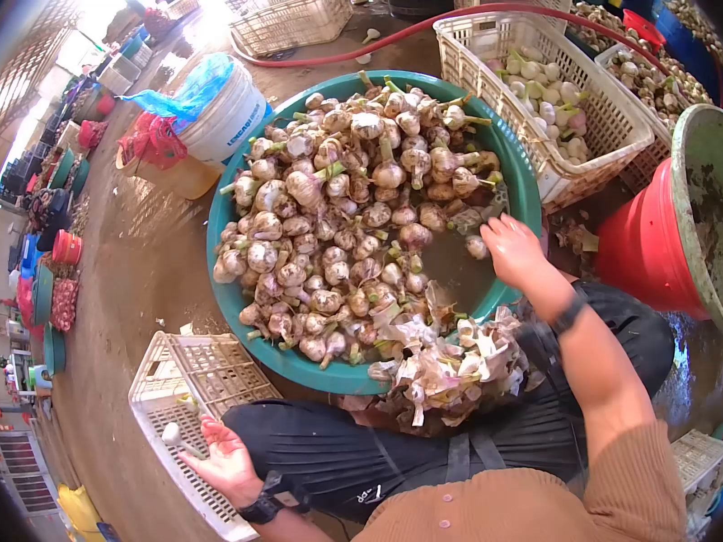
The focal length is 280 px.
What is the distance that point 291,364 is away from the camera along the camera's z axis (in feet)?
1.661

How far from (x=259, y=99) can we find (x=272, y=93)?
1.403 ft

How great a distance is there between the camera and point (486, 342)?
15.49 inches

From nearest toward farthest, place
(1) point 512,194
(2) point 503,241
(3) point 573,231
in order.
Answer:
(2) point 503,241, (1) point 512,194, (3) point 573,231

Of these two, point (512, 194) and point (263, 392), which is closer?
point (512, 194)

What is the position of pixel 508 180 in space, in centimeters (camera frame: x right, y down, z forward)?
(30.5, -19.0, 49.9)

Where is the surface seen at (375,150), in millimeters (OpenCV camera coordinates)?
(27, -244, 524)

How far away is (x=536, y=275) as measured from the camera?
313 millimetres

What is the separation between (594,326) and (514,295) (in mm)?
192

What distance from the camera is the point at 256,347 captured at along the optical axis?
0.535 metres

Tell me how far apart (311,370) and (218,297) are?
28.4 cm

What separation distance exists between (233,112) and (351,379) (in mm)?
676

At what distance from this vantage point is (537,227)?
0.433 m

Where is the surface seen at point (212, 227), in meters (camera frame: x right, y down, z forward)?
(-0.378, -0.111, 0.628)

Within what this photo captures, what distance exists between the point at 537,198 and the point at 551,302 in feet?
0.862

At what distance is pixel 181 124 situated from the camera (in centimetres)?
47.5

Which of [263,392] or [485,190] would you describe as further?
[263,392]

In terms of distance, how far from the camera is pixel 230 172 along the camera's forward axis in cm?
64.0

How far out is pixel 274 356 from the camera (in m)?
0.520

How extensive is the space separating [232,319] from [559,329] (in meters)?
0.604

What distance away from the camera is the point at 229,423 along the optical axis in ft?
1.244

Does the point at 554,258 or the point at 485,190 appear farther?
the point at 554,258

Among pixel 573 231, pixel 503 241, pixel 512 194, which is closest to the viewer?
pixel 503 241
